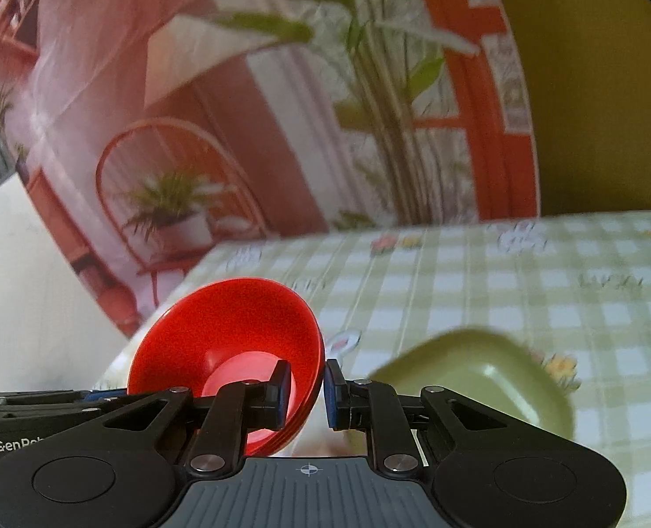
- the spot at (x=34, y=291) ↔ the green checked tablecloth @ (x=518, y=282) distance: 138.6 centimeters.
- the green checked tablecloth @ (x=518, y=282) depth (from camera): 34.1 centimeters.
- nearest pick (the spot at (x=34, y=291), the pale green dish @ (x=488, y=378)): The pale green dish @ (x=488, y=378).
- the spot at (x=192, y=139) z-depth: 57.1 centimeters.
